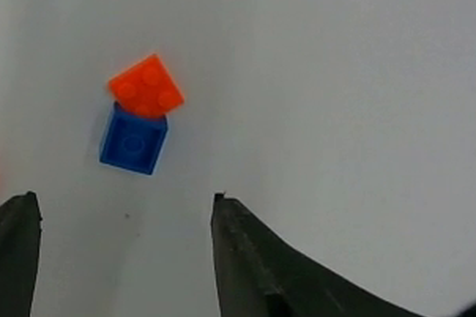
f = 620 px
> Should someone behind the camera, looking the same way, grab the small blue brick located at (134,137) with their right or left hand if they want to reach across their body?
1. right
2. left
1.
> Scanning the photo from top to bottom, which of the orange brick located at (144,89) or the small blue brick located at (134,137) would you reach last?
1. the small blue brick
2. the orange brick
1.
